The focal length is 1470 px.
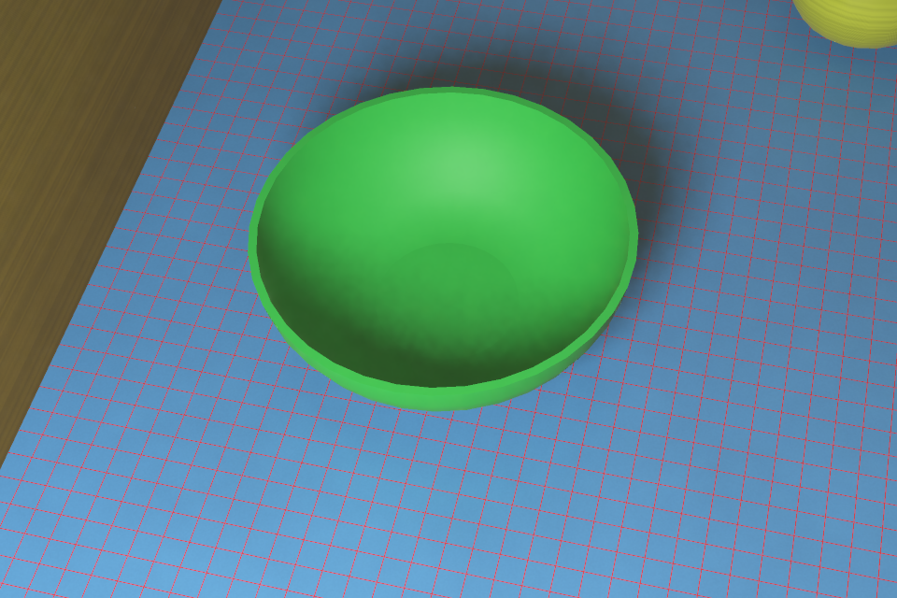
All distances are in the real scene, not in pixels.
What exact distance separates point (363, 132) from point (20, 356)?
0.490 feet

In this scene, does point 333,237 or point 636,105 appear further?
point 636,105

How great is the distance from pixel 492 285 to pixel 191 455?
127 millimetres

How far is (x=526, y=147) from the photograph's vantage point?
0.56m

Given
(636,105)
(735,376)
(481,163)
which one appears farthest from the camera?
(636,105)

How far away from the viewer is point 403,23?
2.091ft

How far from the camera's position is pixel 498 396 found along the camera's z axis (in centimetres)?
48.0

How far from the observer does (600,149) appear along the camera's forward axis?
53.0 cm

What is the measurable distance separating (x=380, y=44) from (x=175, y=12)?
88mm

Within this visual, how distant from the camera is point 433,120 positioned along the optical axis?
21.95 inches

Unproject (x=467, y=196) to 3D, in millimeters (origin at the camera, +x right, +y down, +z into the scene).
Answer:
(7, -39, 566)

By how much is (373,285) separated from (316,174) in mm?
47

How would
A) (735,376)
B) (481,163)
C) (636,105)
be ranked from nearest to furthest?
1. (735,376)
2. (481,163)
3. (636,105)

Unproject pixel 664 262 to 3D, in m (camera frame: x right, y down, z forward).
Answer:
(0.082, -0.014, 0.558)

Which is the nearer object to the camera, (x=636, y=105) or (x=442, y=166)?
(x=442, y=166)

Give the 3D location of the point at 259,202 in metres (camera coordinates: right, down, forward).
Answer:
(-0.067, -0.034, 0.522)

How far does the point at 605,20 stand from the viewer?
63.4cm

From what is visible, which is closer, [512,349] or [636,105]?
[512,349]

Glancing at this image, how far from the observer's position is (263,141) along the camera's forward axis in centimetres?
60.1

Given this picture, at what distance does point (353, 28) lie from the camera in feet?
2.09

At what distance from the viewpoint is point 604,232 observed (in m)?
0.53

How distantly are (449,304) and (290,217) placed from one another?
6.7 cm

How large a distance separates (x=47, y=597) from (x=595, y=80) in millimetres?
300
